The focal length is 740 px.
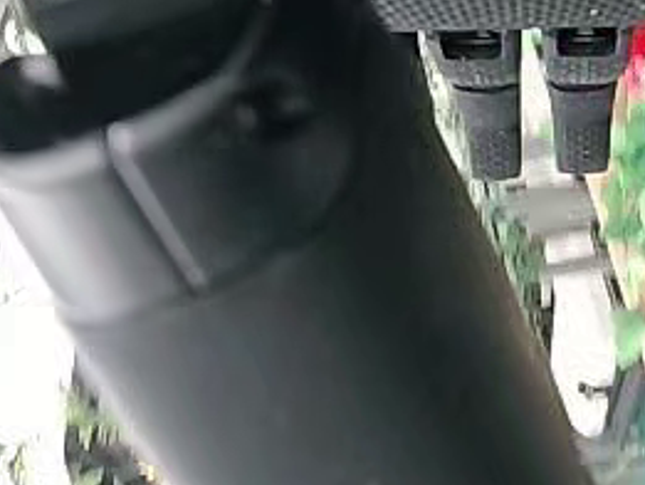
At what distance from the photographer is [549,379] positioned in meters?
0.083

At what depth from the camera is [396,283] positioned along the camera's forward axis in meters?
0.063

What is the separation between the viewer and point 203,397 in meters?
0.065

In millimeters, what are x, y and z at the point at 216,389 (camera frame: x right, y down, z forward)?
(-8, 12, 65)

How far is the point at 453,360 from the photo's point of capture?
0.222 feet

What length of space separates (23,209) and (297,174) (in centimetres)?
1.9

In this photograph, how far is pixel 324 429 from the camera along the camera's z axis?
0.067 meters

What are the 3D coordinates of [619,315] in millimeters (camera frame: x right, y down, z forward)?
(321, 79, 763)

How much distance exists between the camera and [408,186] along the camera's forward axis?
0.065 m

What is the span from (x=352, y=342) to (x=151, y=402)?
1.8 cm

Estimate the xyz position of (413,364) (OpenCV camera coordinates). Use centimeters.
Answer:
(0.8, 1.1, 6.6)

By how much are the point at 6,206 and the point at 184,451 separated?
2.6 cm

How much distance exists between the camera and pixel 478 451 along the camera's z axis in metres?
0.070

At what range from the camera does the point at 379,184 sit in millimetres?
62

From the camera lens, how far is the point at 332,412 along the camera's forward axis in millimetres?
66

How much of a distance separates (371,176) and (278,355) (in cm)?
1.6

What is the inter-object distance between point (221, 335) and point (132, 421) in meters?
0.016
